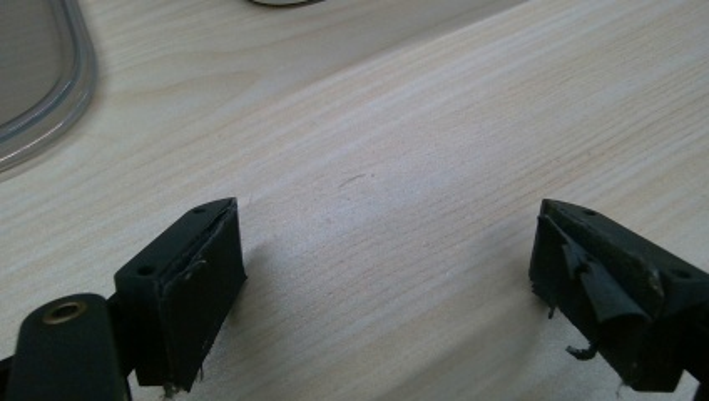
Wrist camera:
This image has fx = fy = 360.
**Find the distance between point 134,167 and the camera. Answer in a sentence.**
I'd estimate 120 millimetres.

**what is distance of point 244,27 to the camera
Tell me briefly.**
Maybe 152 millimetres.

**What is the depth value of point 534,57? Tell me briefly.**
About 143 millimetres.

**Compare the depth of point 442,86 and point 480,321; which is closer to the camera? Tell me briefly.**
Point 480,321, by the look of it.

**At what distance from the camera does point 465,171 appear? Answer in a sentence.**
It's about 119 millimetres away.

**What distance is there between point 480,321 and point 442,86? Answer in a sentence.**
That's roughly 85 millimetres.

